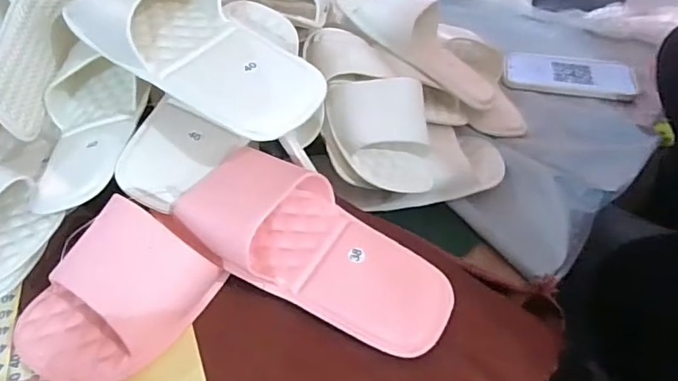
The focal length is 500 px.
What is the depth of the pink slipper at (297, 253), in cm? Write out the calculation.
Opposite edges: (192, 186), (449, 320)
Real size across the view ~ 21.3 cm
Size in pixels = sqrt((449 - 192)**2 + (320 - 186)**2) = 290 px
Depth = focal length * real size / size in pixels = 500 * 21.3 / 290 = 36.7 cm
